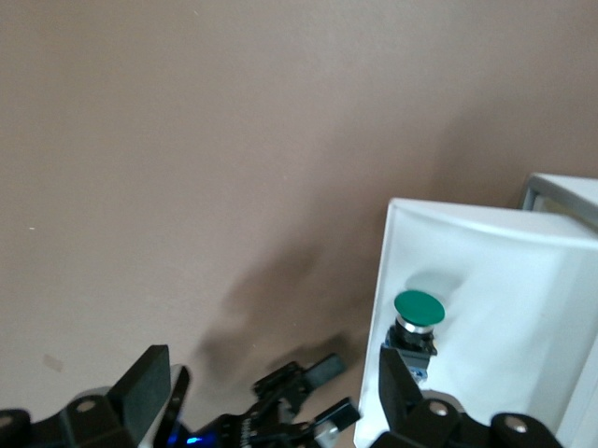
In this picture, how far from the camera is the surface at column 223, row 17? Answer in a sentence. It's about 32 cm away.
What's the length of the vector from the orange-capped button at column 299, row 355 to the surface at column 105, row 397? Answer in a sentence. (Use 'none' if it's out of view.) none
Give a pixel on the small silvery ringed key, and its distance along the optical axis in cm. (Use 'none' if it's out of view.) none
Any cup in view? No
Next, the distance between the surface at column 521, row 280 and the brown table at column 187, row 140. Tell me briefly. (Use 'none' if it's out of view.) ~32 cm
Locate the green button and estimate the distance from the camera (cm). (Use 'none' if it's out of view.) column 416, row 322, 27 cm
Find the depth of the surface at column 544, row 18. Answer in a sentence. I'd say 28 cm.
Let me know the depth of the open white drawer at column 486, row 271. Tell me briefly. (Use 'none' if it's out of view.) 27 cm or so.
